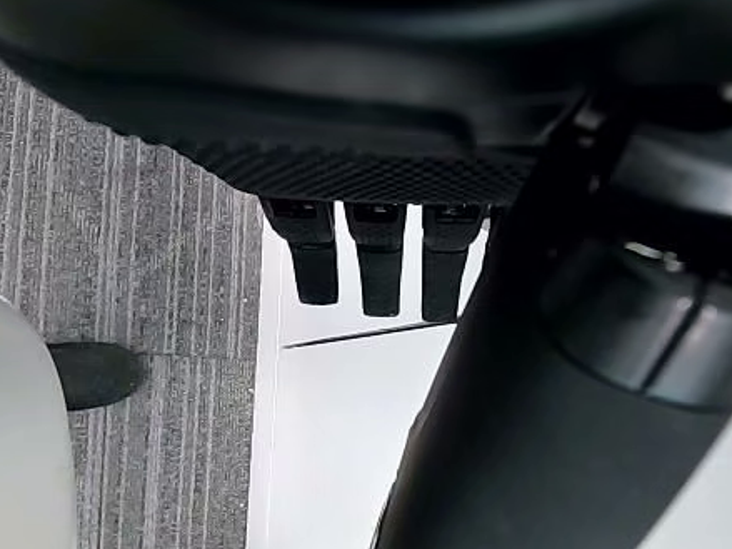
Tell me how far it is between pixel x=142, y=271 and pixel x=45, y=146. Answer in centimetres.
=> Roughly 15.6 centimetres
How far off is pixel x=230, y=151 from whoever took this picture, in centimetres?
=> Roughly 7.3 centimetres
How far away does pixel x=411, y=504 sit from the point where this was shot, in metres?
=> Roughly 0.057 metres
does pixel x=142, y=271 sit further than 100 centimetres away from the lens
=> No
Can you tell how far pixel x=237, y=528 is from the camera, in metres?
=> Roughly 0.579 metres
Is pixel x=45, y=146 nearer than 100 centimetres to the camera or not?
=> Yes
